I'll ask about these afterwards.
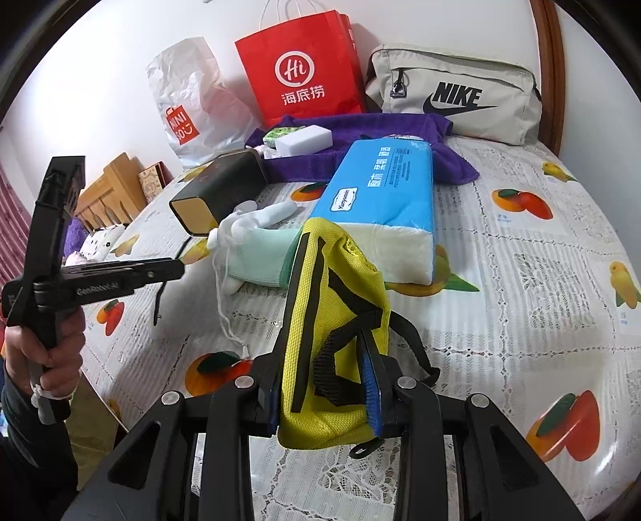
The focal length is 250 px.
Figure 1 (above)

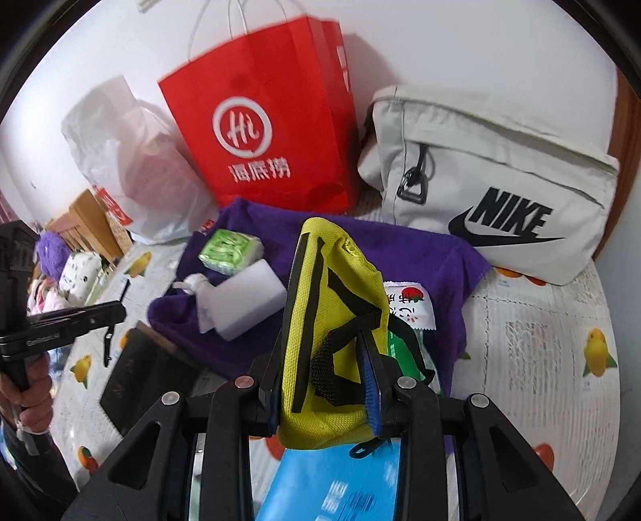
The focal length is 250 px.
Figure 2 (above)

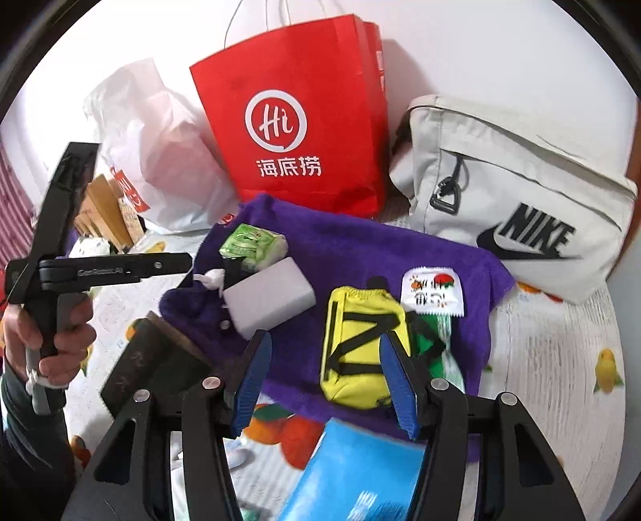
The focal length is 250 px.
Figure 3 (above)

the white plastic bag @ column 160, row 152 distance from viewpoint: 273 mm.
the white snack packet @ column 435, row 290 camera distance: 232 mm.
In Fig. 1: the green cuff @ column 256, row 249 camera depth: 219 mm.
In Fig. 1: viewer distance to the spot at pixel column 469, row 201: 228 mm.
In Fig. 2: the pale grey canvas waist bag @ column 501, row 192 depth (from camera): 187 mm.
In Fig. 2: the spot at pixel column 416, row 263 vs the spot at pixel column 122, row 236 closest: The spot at pixel column 416, row 263.
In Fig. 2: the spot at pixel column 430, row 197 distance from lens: 230 mm.
